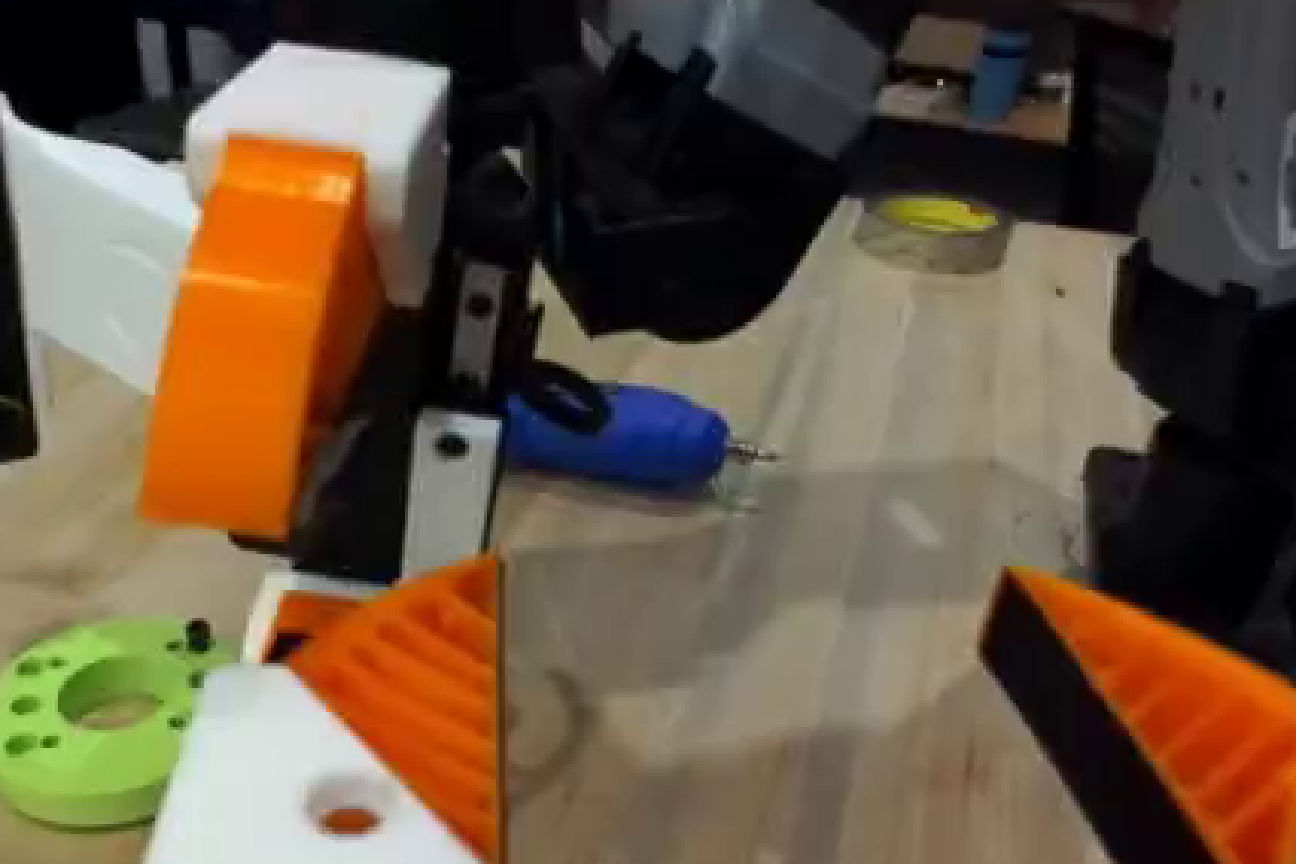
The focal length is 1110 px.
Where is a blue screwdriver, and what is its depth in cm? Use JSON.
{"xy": [667, 445], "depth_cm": 50.4}
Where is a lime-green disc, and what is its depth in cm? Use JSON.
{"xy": [86, 704], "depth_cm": 39.0}
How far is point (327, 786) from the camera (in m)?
0.139
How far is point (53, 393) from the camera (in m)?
0.598
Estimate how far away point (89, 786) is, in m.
0.343
